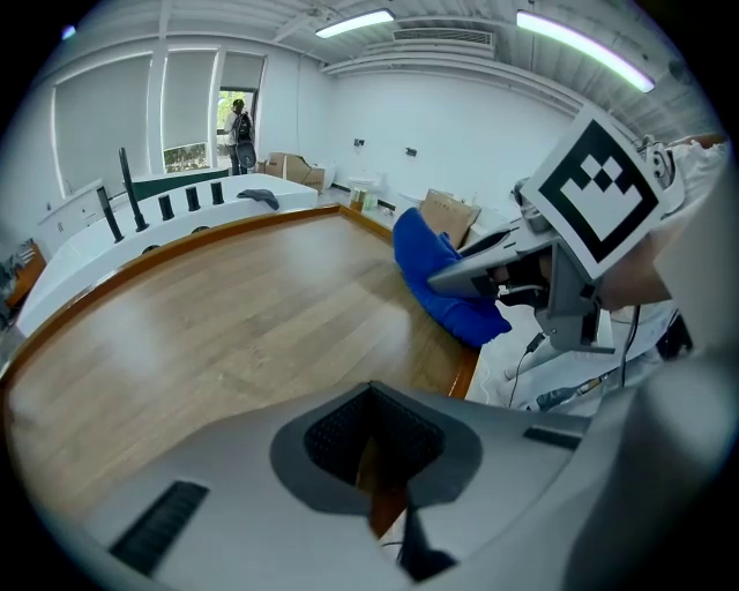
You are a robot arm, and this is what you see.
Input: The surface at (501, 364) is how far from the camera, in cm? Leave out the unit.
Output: 101.8
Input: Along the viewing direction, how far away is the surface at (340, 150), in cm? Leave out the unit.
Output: 275.8
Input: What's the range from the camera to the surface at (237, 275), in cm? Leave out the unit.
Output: 14.1
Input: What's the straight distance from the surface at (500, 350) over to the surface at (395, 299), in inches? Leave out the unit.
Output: 55.8
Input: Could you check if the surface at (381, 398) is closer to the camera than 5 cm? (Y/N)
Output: N
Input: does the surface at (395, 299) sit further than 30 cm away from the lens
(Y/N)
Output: N
